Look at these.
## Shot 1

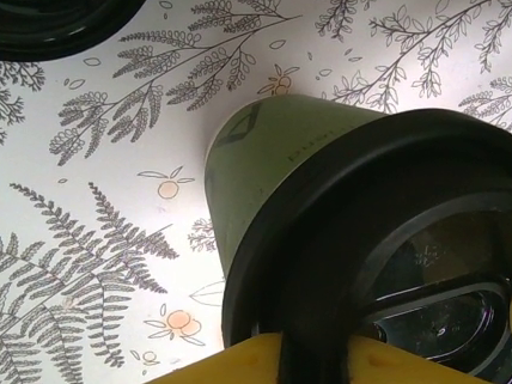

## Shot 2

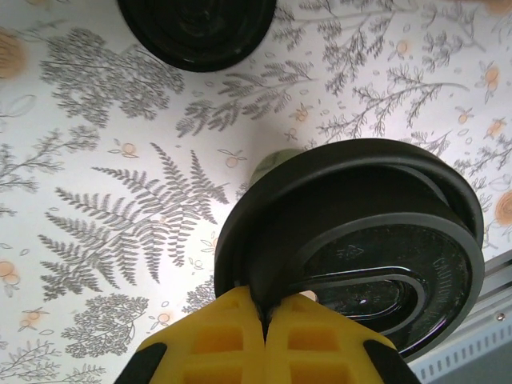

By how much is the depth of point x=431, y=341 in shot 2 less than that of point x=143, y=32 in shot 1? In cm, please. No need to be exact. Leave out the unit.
7
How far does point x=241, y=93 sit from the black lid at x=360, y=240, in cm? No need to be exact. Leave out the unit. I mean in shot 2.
17
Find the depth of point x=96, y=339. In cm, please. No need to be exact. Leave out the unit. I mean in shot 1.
22
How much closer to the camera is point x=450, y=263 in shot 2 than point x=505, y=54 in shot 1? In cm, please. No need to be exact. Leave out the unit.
12
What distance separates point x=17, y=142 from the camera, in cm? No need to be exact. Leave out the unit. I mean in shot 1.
19
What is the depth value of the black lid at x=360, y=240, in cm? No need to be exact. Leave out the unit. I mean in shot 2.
8
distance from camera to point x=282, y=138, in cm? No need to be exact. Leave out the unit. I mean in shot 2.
24
